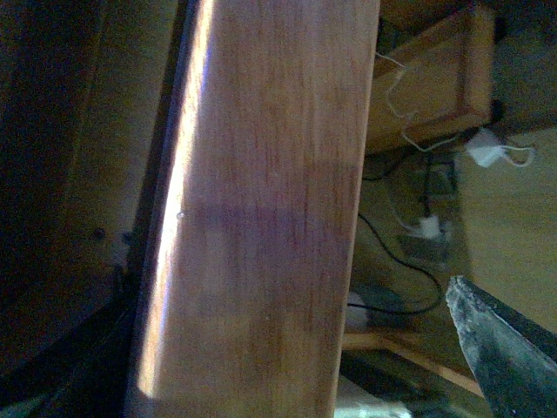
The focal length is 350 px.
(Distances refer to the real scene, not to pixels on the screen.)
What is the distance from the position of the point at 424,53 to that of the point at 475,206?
1.189ft

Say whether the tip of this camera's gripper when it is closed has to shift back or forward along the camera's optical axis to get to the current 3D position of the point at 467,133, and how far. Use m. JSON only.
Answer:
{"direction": "forward", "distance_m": 0.634}

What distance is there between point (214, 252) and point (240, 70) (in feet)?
0.128

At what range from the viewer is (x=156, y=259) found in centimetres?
7.1

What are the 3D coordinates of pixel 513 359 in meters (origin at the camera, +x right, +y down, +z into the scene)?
(0.053, 0.033, 0.077)

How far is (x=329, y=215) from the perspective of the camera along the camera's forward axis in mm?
82

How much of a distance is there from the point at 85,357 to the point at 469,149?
811mm

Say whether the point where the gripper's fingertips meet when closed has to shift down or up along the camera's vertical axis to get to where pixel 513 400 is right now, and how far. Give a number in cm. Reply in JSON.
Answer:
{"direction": "down", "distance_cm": 2.1}

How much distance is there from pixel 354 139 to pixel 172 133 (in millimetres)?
42

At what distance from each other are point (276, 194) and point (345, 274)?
26 mm

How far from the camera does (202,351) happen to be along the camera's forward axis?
0.235 feet

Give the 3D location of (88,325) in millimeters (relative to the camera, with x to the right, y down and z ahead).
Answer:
(-42, 25, 77)

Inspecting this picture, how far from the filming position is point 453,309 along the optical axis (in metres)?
0.099

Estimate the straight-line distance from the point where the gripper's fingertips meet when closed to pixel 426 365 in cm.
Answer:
67.2

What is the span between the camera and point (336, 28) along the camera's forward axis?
0.082m

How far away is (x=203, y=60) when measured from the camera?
0.234ft

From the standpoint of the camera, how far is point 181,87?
7.4 cm

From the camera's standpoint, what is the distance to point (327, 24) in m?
0.081

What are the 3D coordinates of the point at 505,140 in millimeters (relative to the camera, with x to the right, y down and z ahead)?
(446, -143, 675)

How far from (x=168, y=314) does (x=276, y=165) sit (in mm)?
38

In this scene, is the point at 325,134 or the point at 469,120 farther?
the point at 469,120

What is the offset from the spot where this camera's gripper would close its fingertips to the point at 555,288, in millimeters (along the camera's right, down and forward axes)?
(442, 100, 457)

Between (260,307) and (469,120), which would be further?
(469,120)

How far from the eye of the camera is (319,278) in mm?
81
